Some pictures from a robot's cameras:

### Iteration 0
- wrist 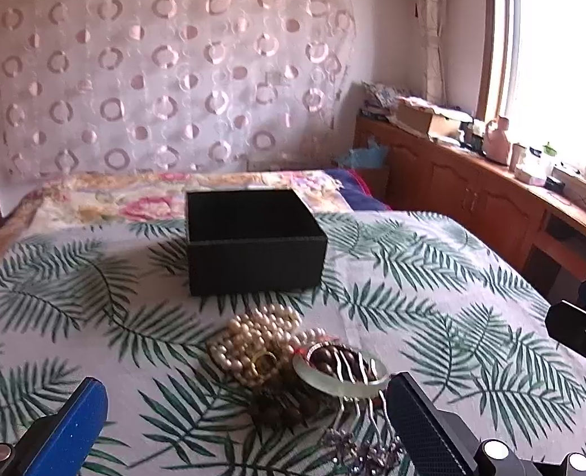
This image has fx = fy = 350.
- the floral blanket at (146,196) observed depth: 4.1 ft
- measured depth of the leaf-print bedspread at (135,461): 0.5 ft
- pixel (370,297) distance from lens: 1.1 ft
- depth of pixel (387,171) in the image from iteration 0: 6.7 ft
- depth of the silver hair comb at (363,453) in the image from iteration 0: 0.6 ft

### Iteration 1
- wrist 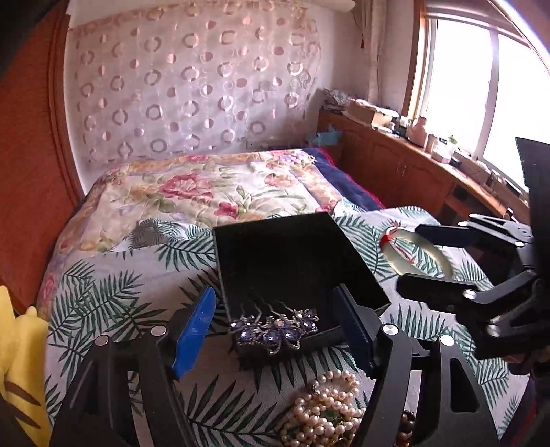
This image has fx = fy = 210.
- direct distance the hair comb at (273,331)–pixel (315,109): 7.3 ft
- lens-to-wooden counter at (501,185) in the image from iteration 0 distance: 4.2 ft

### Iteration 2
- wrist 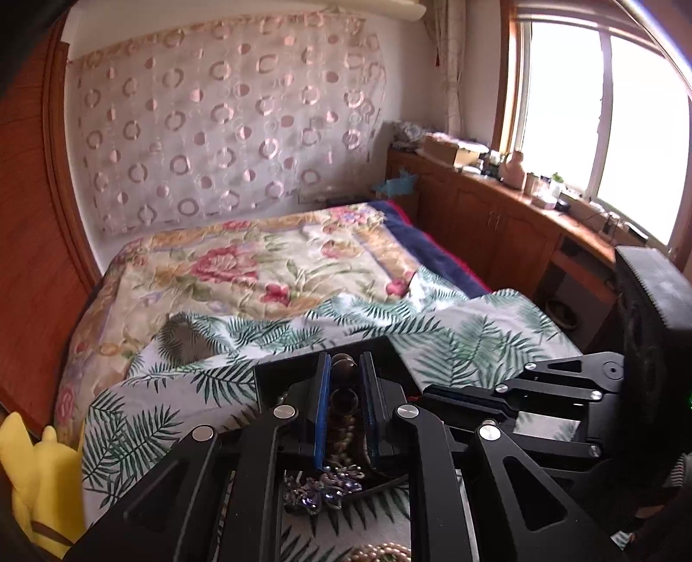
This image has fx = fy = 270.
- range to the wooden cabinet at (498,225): 4.1 ft
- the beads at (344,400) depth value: 0.4 ft
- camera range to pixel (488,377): 0.9 ft
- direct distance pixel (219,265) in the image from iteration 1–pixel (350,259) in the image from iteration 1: 0.4 ft
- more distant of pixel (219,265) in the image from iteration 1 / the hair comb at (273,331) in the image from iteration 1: pixel (219,265) in the image from iteration 1
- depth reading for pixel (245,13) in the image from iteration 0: 5.8 ft
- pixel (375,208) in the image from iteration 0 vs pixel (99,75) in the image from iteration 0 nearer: pixel (375,208) in the image from iteration 0
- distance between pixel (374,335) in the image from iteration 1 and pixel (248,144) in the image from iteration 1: 6.8 ft
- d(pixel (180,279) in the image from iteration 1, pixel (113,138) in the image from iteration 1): 6.4 ft
